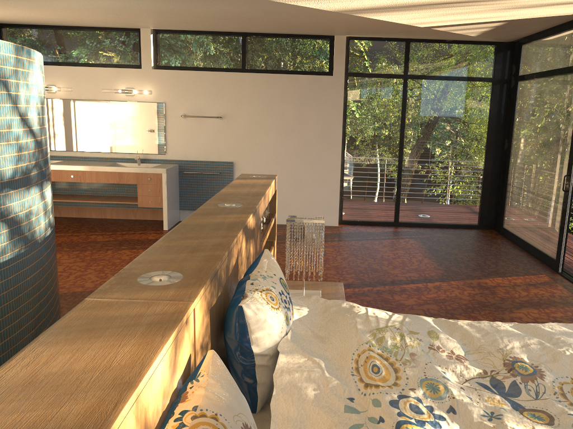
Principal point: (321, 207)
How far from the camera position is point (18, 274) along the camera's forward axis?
6.28 feet

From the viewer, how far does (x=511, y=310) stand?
3.98 meters

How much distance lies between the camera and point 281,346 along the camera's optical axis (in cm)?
176

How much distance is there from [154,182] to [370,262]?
284 cm

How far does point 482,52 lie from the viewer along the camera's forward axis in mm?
6401

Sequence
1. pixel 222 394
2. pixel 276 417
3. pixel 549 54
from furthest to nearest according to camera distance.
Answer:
1. pixel 549 54
2. pixel 276 417
3. pixel 222 394

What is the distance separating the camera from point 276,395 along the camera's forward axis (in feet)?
5.09

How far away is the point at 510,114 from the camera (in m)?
6.47

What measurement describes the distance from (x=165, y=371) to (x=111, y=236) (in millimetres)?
5073

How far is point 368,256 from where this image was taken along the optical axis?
5.36 meters

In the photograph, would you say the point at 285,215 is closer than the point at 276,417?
No

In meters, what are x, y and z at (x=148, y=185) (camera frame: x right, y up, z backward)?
(-2.11, 0.27, -6.05)

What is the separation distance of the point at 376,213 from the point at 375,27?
297 centimetres

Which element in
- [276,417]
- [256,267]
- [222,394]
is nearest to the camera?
[222,394]

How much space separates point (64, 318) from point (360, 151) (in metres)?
5.59

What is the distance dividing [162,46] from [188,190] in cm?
188

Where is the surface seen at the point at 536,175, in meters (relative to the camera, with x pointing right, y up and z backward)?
(2.43, 0.35, -5.56)

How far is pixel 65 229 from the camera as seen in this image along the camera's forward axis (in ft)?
19.7

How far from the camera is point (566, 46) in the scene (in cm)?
500

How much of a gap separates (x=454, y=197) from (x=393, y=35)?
7.72 feet

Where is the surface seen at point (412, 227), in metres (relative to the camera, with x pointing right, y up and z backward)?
(1.26, -0.28, -6.82)

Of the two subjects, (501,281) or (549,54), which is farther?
(549,54)

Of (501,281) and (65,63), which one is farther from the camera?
(65,63)
